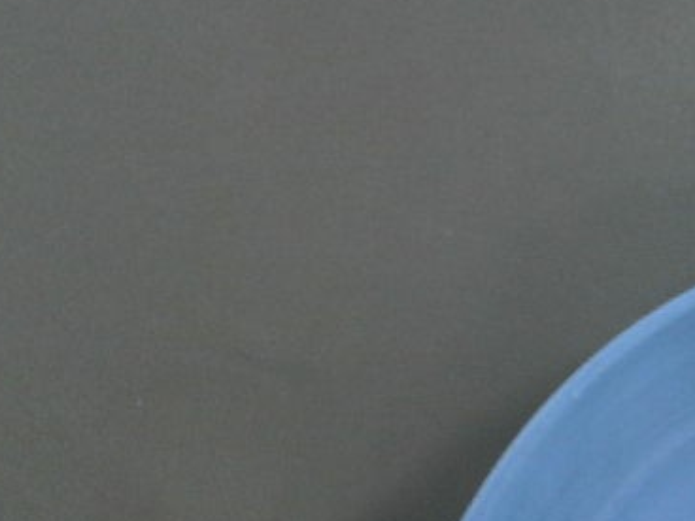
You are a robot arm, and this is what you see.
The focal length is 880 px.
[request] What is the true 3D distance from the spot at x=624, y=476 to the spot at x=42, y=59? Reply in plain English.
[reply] 133 mm or so.
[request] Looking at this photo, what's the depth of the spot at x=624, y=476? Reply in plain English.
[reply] It's about 156 mm away.
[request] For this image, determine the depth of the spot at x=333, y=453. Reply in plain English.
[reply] The depth is 164 mm.
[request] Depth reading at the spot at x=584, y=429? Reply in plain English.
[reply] 152 mm from the camera.
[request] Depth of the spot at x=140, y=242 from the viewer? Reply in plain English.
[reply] Its depth is about 167 mm.
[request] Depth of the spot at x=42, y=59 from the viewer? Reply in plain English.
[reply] 171 mm.
